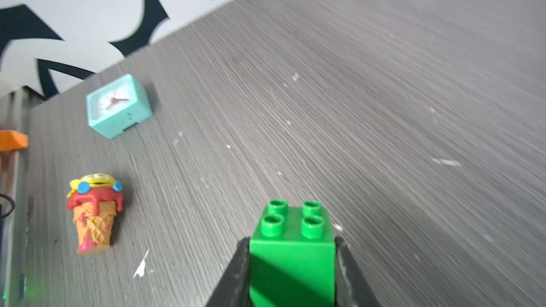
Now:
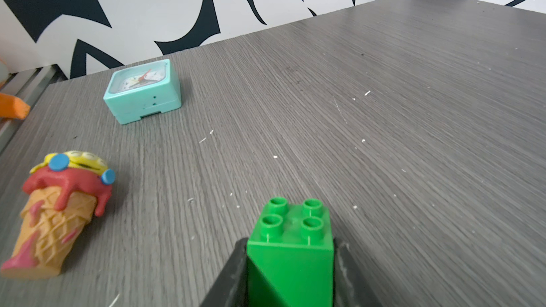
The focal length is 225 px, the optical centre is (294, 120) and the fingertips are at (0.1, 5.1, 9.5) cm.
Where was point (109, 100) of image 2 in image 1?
[94, 126]
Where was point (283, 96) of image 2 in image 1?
[231, 90]
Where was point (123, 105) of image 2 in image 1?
[106, 126]
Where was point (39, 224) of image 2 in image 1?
[88, 225]
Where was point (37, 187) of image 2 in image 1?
[77, 205]
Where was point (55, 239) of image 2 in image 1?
[100, 230]
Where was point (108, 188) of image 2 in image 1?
[120, 193]
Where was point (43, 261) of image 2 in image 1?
[99, 242]
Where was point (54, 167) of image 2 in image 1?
[82, 191]
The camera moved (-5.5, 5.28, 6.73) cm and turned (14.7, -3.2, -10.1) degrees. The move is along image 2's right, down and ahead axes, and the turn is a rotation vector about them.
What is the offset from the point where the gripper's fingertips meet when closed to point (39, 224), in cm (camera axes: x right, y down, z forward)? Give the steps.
Match in image 1: (88, 225)
Lens distortion: small, but non-square pixels can throw off triangulation
Depth by eye ≈ 12.1 cm
Right of the camera ≈ -13.8 cm
Down from the camera ≈ 5.3 cm
From the fingertips = (right, down, depth) - fingertips = (-13.8, 5.3, 12.1) - (0.1, 5.1, 9.5) = (-13.9, 0.2, 2.6) cm
Between the fingers? no
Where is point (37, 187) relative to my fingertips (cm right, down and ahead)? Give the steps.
Match in image 1: (77, 205)
Lens distortion: small, but non-square pixels can throw off triangulation
Depth by eye ≈ 13.0 cm
Right of the camera ≈ -14.9 cm
Down from the camera ≈ 3.6 cm
From the fingertips = (right, down, depth) - fingertips = (-14.9, 3.6, 13.0) - (0.1, 5.1, 9.5) = (-15.0, -1.5, 3.5) cm
Between the fingers? no
